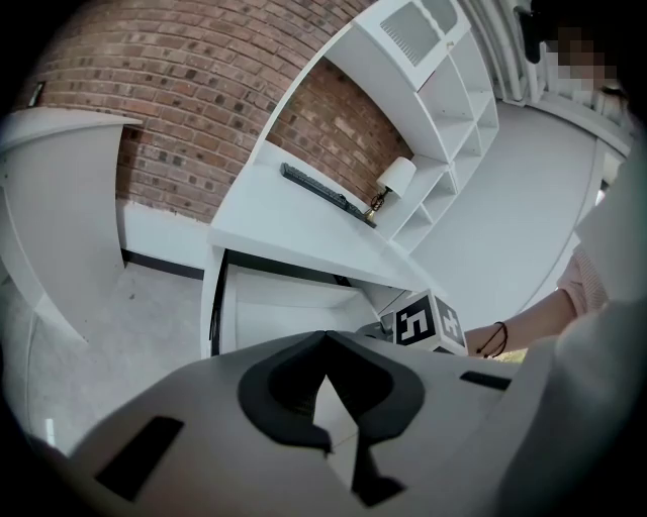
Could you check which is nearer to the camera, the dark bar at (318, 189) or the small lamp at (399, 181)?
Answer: From the camera's viewpoint, the closer of the dark bar at (318, 189) and the small lamp at (399, 181) is the dark bar.
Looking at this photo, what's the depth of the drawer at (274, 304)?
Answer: From where the picture was taken, the drawer at (274, 304) is about 316 mm away.
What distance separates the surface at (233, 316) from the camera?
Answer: The distance between the lens and the surface at (233, 316) is 182 mm.
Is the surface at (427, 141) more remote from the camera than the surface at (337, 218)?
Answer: Yes.
